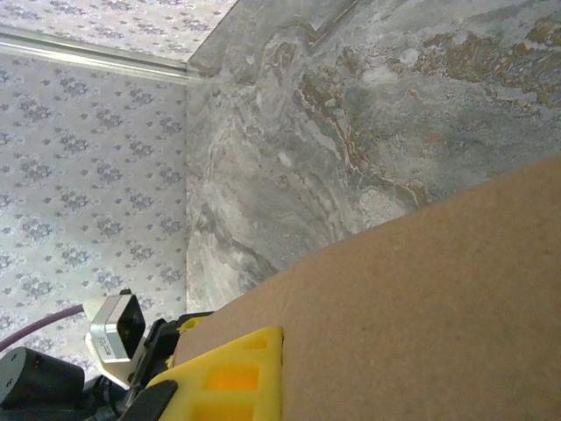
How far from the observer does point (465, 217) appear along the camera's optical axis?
7.4 cm

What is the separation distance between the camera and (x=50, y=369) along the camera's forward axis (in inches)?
11.53

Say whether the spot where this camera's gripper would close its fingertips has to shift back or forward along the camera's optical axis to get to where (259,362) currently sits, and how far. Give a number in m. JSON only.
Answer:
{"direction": "back", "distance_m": 0.024}

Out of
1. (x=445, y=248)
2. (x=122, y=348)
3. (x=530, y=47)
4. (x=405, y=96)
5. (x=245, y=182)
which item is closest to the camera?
(x=445, y=248)

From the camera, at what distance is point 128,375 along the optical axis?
296 mm

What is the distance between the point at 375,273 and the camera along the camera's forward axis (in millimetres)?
82

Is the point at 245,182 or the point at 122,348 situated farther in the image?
the point at 245,182

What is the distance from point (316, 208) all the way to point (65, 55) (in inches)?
25.00

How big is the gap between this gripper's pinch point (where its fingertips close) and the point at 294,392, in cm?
3.4

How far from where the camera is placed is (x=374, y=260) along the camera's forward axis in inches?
3.37

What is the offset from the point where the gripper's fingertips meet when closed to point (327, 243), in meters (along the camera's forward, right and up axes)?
(0.246, 0.044, 0.003)

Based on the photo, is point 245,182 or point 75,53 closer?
point 245,182

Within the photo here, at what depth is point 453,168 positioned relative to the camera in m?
0.223

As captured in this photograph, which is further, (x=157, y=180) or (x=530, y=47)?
(x=157, y=180)

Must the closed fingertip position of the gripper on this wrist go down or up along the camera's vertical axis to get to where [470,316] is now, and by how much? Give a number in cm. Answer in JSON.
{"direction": "up", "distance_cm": 1.7}

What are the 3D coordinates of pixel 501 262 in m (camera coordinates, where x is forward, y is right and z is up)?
(0.062, 0.040, -0.009)

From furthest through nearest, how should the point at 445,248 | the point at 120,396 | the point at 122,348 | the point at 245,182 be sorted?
the point at 245,182, the point at 120,396, the point at 122,348, the point at 445,248

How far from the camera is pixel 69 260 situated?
69.7 centimetres

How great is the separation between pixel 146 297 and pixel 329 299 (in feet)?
2.550

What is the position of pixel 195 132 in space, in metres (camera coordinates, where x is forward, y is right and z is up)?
(0.720, -0.183, 0.164)

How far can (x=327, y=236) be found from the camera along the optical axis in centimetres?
34.0

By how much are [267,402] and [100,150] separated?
783mm

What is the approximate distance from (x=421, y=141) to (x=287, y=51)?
0.746 ft

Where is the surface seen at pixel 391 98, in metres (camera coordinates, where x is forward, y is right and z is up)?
(0.267, 0.086, 0.088)

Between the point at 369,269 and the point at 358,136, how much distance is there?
233mm

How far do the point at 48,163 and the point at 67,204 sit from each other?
8.8 centimetres

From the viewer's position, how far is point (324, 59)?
339mm
